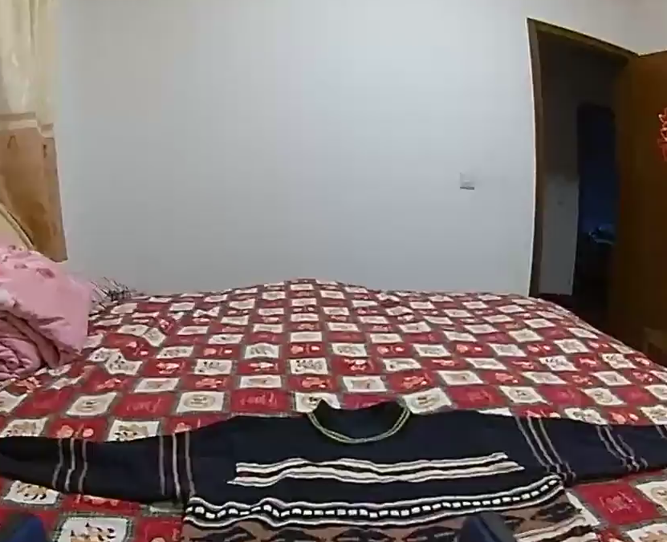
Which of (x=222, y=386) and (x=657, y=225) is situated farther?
(x=657, y=225)

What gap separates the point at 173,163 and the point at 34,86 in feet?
2.59

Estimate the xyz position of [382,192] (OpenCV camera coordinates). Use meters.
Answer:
(0.251, -0.401, 2.460)

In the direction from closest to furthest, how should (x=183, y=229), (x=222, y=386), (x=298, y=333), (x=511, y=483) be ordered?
(x=511, y=483)
(x=222, y=386)
(x=298, y=333)
(x=183, y=229)

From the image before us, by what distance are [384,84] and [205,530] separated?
234.9 centimetres

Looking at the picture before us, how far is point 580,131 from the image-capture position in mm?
4236

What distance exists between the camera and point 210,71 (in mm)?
2185

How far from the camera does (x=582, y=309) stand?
154.62 inches

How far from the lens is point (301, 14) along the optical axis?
7.390 feet

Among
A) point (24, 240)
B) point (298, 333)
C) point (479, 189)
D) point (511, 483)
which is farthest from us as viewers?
point (479, 189)

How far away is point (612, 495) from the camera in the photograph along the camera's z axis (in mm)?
514

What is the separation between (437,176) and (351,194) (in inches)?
18.83

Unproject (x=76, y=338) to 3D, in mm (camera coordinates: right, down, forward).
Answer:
(-539, 128, 930)

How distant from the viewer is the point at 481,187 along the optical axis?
8.449ft

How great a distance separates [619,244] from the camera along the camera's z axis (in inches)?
116.82

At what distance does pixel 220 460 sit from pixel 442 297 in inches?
47.98

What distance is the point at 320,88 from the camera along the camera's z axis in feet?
7.63

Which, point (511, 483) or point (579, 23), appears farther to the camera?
point (579, 23)

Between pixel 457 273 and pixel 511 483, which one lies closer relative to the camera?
pixel 511 483

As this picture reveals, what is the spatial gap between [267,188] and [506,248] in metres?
1.33

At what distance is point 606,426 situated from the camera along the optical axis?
0.70 m

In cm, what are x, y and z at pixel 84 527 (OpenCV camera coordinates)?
(-25.7, 26.3, 41.3)

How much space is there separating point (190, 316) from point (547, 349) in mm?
933
